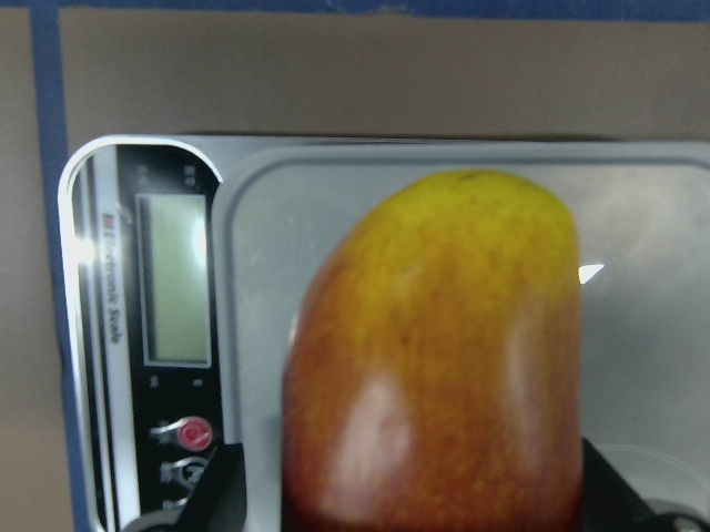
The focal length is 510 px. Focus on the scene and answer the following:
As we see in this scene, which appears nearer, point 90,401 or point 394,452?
point 394,452

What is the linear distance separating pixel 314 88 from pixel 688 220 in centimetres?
11.5

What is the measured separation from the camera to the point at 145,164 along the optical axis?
0.499 ft

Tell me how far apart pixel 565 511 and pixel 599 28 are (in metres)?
0.139

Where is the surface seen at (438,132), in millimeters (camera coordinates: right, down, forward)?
(26, -44, 167)

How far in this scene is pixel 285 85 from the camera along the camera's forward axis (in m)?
0.166

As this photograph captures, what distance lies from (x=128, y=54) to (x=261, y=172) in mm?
72

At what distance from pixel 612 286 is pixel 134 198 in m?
0.139

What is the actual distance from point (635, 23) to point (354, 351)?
0.446 feet

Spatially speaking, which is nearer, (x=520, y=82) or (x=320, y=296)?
(x=320, y=296)

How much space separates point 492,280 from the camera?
0.111 m

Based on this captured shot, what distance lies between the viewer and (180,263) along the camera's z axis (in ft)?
0.515

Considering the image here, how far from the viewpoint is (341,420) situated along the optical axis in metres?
0.111

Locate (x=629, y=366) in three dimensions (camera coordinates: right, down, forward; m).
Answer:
(0.075, 0.027, 0.143)

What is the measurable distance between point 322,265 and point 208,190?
45mm

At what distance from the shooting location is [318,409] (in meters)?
0.115

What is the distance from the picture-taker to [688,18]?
0.158m

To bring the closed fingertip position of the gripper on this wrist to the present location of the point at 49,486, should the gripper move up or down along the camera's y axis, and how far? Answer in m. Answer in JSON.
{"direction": "down", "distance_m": 0.026}

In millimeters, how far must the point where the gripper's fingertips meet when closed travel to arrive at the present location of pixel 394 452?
57

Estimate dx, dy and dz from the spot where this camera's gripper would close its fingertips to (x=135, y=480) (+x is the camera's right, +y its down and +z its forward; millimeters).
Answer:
(-88, 15, 14)

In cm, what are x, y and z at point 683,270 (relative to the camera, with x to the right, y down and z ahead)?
(8.7, 0.1, 13.7)

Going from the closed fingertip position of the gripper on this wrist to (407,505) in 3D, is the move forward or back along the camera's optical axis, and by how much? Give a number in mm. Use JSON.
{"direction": "back", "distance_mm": 55}

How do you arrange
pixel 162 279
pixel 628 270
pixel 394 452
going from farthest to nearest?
pixel 162 279 → pixel 628 270 → pixel 394 452

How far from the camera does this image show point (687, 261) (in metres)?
0.136

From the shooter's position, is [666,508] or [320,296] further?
[666,508]

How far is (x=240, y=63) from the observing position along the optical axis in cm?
16.5

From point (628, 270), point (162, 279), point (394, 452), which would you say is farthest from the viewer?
point (162, 279)
